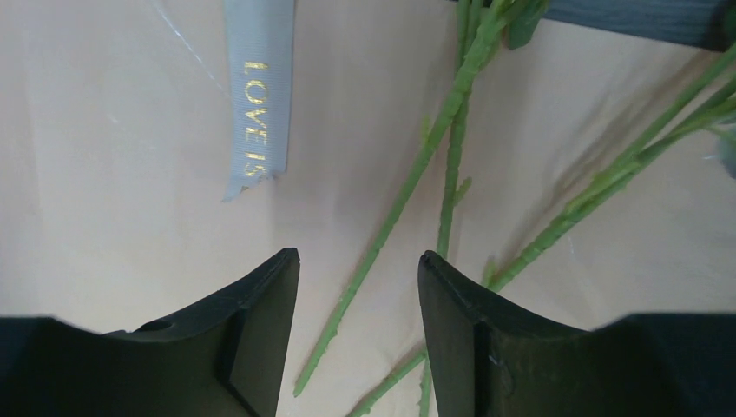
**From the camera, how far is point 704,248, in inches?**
~5.9 inches

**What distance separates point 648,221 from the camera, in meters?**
~0.153 meters

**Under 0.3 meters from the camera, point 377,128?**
yes

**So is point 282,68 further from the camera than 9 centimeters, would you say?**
yes

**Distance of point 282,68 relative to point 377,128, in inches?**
~1.7 inches

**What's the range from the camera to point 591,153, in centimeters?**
~14.6 centimeters

